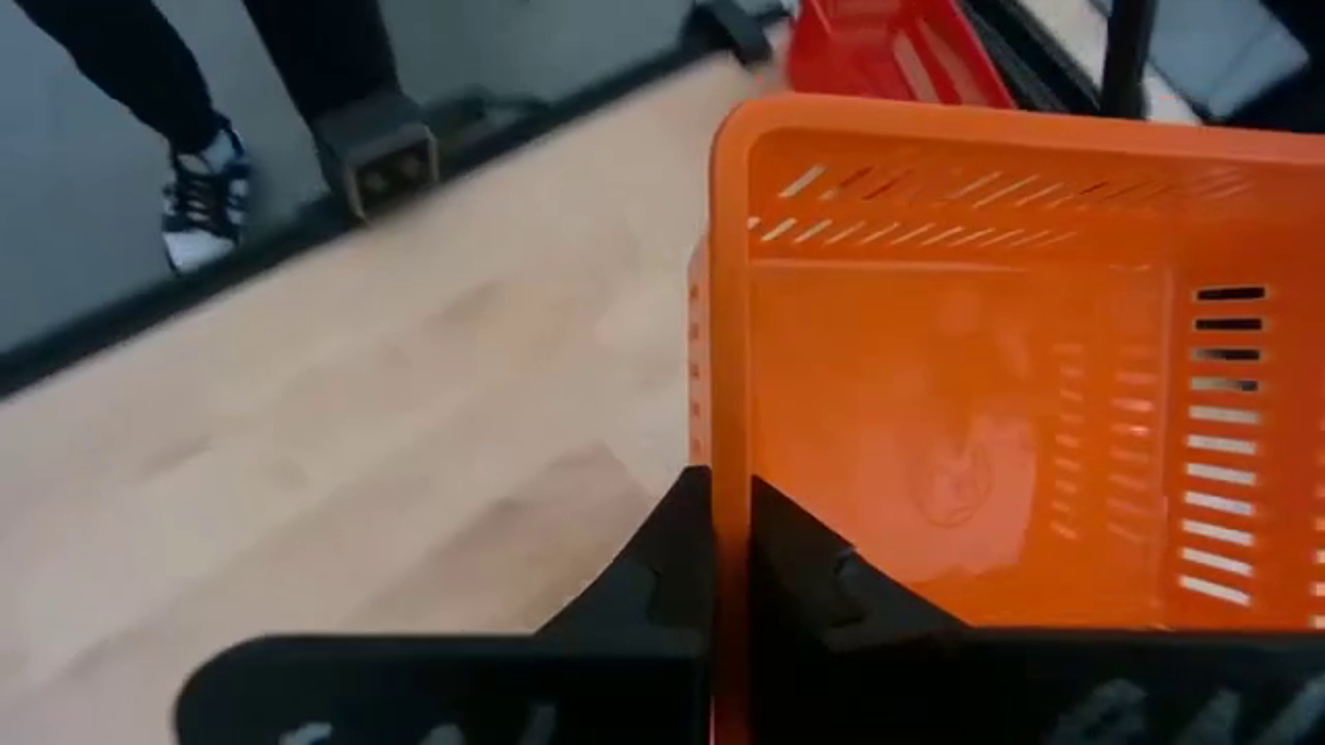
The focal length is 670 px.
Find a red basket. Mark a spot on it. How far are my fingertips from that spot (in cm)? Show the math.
Where the fingertips would meet: pixel (721, 493), depth ≈ 10.9 cm
Red basket: pixel (876, 48), depth ≈ 47.1 cm
Ahead = object depth - fingertip depth = 47.1 - 10.9 = 36.2 cm
Right of the fingertips ≈ 14.5 cm
Down from the fingertips ≈ -25.1 cm
Distance = √(ahead² + right² + down²) = √(36.2² + 14.5² + (-25.1)²) = 46.4 cm
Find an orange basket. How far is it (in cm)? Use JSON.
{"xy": [1009, 301], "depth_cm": 17.3}
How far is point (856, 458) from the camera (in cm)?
16.7
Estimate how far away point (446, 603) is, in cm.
28.6
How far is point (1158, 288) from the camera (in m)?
0.179
